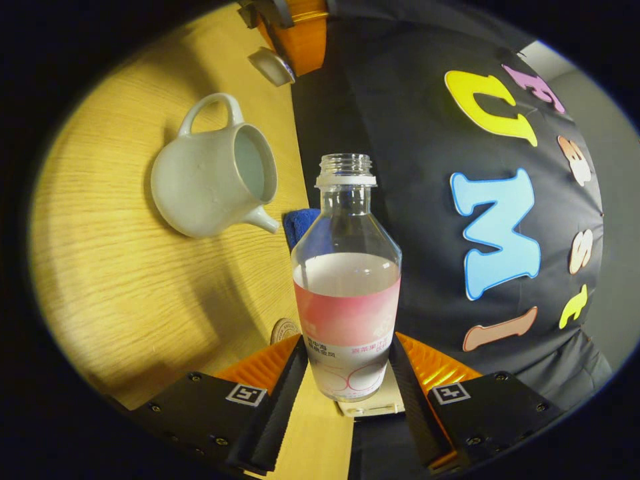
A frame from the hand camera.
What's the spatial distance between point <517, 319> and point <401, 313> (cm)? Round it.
45 centimeters.
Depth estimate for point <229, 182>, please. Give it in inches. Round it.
4 inches.
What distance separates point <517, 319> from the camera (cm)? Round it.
42 centimeters.
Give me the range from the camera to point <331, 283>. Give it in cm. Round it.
9 centimeters.
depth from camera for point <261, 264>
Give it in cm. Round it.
25 centimeters.
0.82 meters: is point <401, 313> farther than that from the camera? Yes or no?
No.
